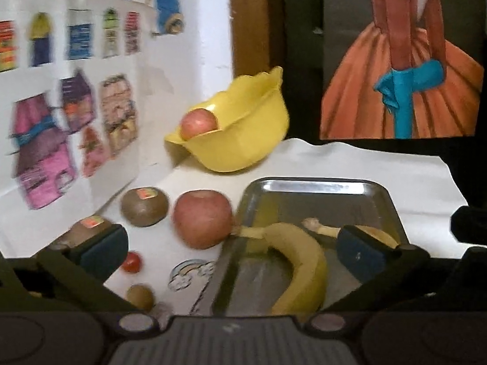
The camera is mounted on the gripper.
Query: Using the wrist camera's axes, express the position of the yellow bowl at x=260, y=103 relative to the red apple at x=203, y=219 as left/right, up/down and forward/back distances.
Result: right by 2.7 inches / up by 5.4 inches / forward by 4.6 inches
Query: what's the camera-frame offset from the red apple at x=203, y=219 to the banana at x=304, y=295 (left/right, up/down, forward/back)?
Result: right by 3.5 inches / down by 1.8 inches / back by 3.6 inches
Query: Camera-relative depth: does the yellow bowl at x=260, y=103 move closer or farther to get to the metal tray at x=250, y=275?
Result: closer
